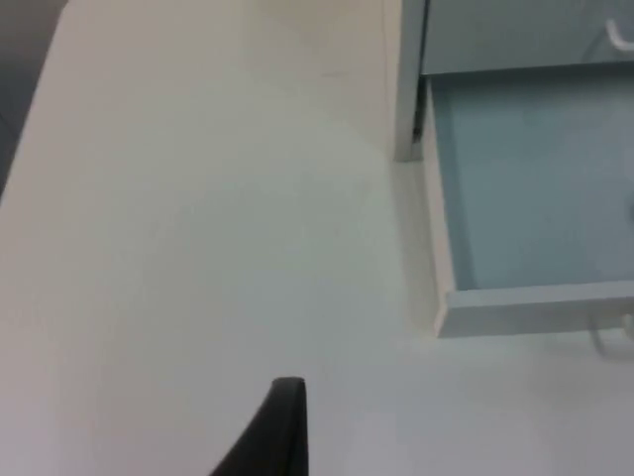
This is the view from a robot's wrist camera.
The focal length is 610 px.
How far is the surface at <381, 51> from where the picture was taken?
a) 61 centimetres b) 38 centimetres
a
Is the surface at <603, 307> less than 80 centimetres from the camera?
a) No b) Yes
b
Tell me: the surface at <537, 115> or the surface at <438, 451>, which is nearer the camera?
a) the surface at <438, 451> b) the surface at <537, 115>
a
What is the distance between the camera and the surface at <200, 364>?
a) 21 centimetres b) 45 centimetres
b
What depth would a depth sensor at the camera report for the surface at <511, 182>?
a) 51 centimetres b) 26 centimetres
a
What depth would a depth sensor at the camera report for the surface at <282, 414>?
a) 6 centimetres b) 10 centimetres
b
